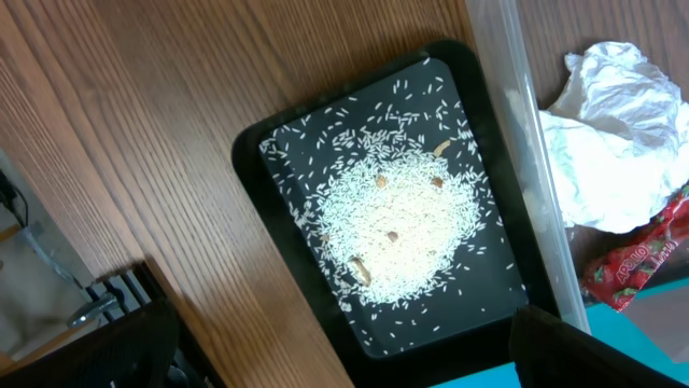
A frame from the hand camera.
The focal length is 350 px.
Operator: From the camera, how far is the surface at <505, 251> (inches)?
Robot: 12.3 in from the camera.
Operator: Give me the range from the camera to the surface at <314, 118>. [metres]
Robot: About 0.284 m.
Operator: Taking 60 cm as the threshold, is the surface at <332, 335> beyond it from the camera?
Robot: nope
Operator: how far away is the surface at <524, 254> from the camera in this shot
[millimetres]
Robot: 311 mm from the camera.
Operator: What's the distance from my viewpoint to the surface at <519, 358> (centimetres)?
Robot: I'd say 9.1 cm.
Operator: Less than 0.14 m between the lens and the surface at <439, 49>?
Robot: nope
